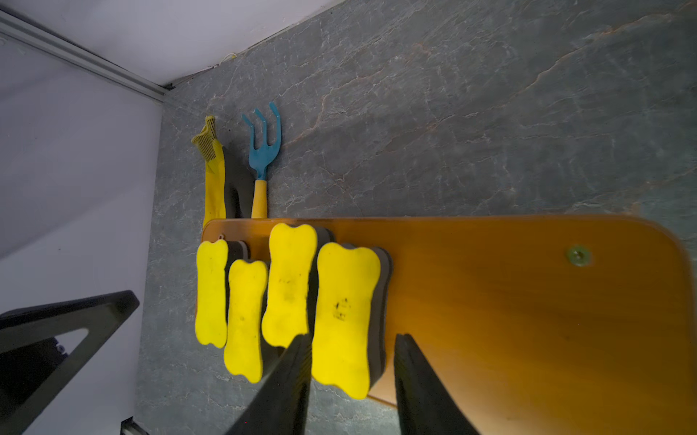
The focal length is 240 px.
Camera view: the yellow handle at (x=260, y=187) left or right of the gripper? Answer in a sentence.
For alignment with the yellow handle at (x=260, y=187), the direction of travel is left.
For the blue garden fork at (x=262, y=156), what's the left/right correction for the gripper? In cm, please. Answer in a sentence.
The lateral offset of the blue garden fork at (x=262, y=156) from the gripper fingertips is 14.7 centimeters to the left.
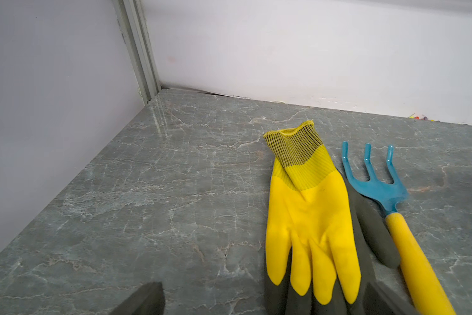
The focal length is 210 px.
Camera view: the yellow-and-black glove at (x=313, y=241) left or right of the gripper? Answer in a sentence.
For alignment with the yellow-and-black glove at (x=313, y=241), the direction of travel is right.
